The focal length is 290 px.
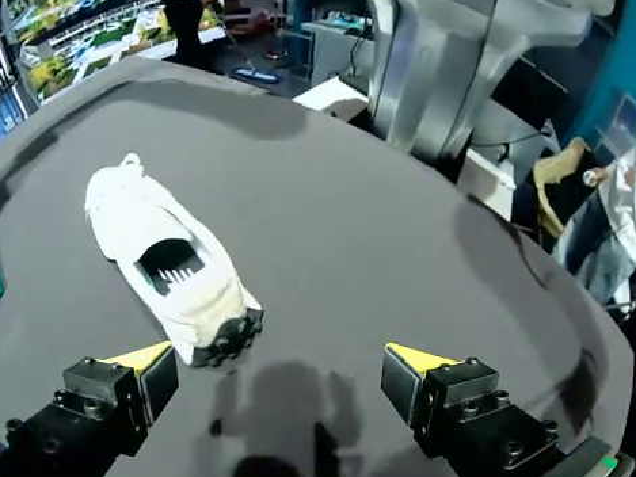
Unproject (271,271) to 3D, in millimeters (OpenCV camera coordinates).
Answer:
(-50, 36, 307)

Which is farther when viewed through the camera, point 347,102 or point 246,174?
point 347,102

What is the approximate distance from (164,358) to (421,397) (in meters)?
0.090

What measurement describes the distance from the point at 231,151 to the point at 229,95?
193 mm

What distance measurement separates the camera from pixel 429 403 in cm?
7.2

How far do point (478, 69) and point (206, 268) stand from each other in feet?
2.430

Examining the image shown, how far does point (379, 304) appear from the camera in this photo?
0.994ft

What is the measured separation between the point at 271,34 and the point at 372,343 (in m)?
4.082

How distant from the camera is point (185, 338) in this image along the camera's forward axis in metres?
0.198

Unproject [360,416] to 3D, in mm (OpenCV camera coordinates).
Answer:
(43, 167, 231)

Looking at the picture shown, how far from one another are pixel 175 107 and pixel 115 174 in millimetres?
285

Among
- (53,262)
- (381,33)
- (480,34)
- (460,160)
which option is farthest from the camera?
(460,160)

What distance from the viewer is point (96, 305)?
0.808ft

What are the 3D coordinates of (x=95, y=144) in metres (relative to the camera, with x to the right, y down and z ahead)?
(-0.410, -0.182, 0.397)

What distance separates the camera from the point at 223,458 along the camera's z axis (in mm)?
189

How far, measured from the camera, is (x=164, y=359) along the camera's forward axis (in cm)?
8.7

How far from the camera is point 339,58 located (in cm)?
109.6

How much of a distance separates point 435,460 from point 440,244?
0.267 metres

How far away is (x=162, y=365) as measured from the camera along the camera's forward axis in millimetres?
84

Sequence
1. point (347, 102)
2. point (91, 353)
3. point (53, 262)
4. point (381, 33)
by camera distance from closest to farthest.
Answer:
point (91, 353) < point (53, 262) < point (381, 33) < point (347, 102)

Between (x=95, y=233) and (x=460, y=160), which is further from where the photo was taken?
(x=460, y=160)

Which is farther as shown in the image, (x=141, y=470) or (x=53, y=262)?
(x=53, y=262)

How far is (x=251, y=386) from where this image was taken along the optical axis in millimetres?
235
